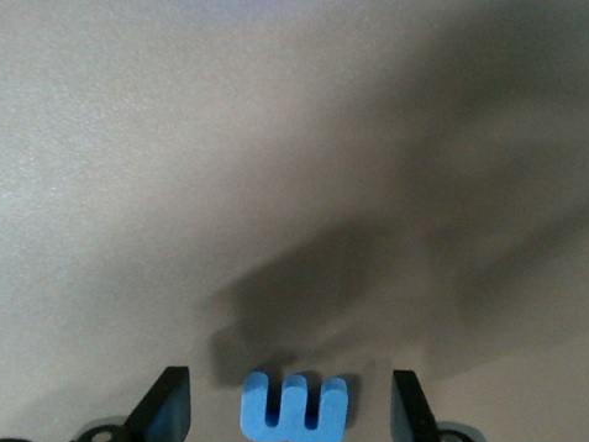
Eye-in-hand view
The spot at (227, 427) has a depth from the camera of 17.4 cm.
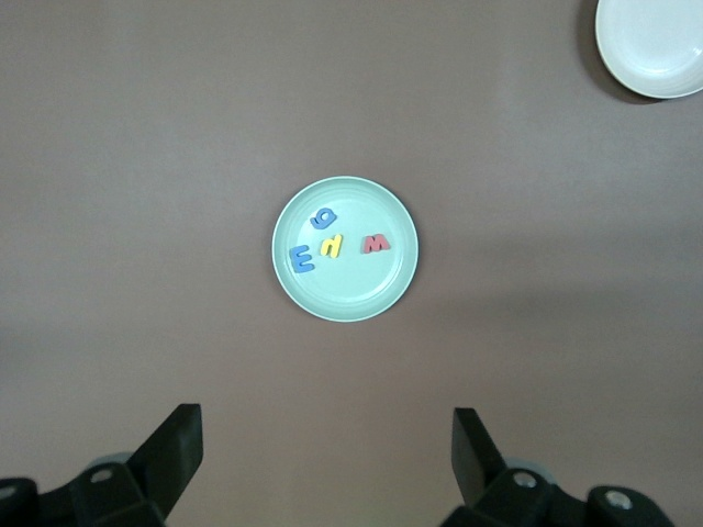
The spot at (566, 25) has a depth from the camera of 56.9 cm.
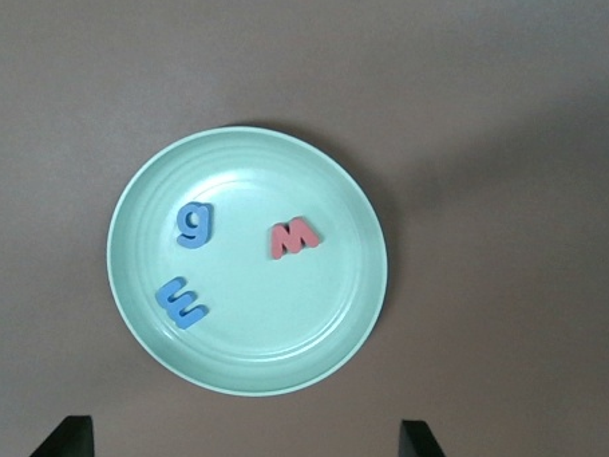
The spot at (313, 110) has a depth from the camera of 36.2 cm.
